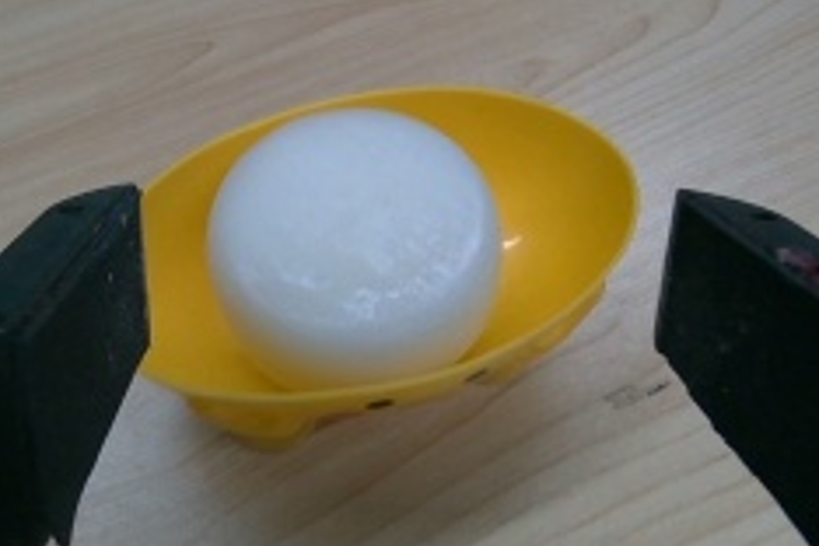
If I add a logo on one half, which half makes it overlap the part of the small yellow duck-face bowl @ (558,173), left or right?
Right.
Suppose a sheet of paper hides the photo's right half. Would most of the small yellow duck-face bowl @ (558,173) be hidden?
Yes.
